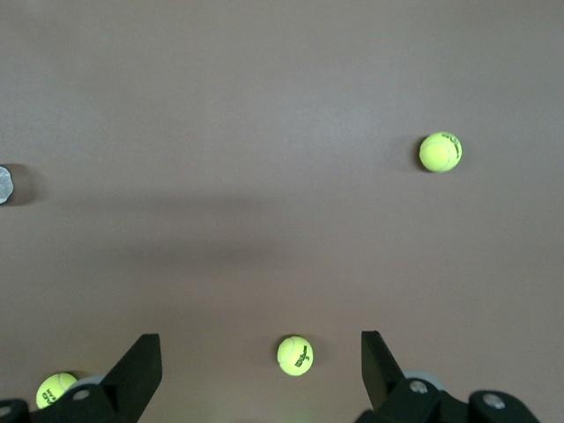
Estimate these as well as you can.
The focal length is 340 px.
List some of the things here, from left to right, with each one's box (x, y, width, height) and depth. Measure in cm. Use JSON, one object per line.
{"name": "light blue object", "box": [0, 167, 14, 37], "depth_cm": 60.3}
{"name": "yellow tennis ball", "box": [277, 336, 37, 40], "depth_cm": 61.6}
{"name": "yellow tennis ball", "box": [419, 132, 44, 41], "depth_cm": 56.0}

